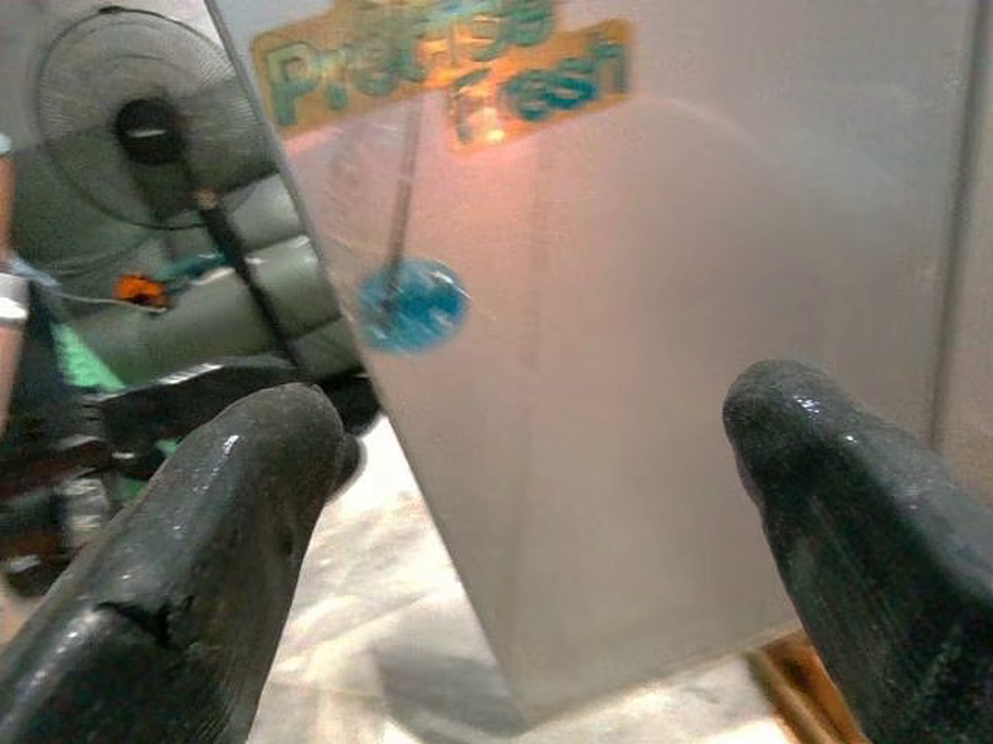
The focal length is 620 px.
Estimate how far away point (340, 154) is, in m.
0.38
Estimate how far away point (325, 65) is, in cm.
36.1
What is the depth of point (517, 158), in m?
0.40
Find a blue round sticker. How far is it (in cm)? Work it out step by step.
Location: (415, 303)
Endpoints: (360, 306), (467, 306)
Apparent size = 467 - 360 = 107 px
Physical size ≈ 7.5 cm
Distance from the camera = focal length · physical size / apparent size = 620 · 7.5 / 107 = 43.5 cm
